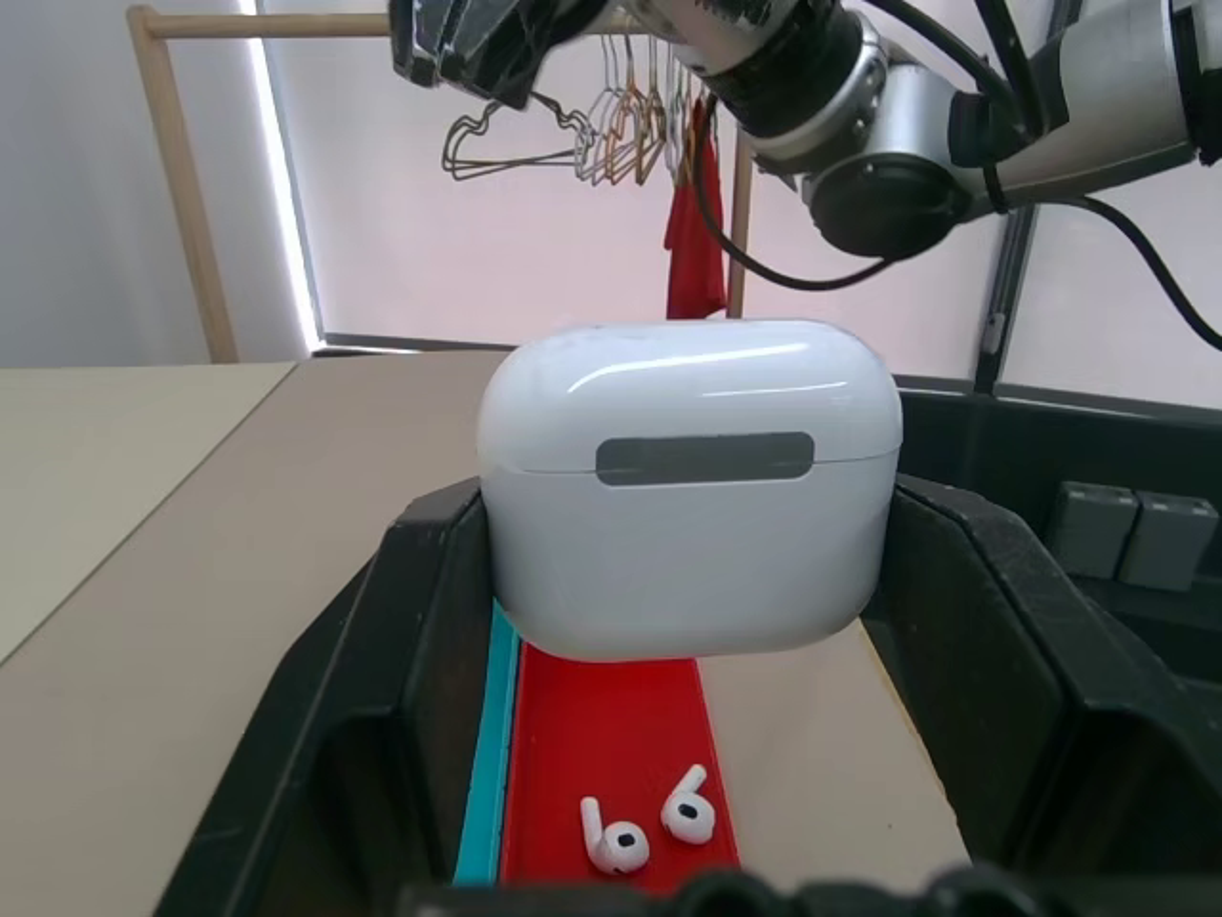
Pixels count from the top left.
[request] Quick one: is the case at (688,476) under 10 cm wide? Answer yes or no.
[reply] Yes.
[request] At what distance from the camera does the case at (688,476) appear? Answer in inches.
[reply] Looks like 3.4 in.
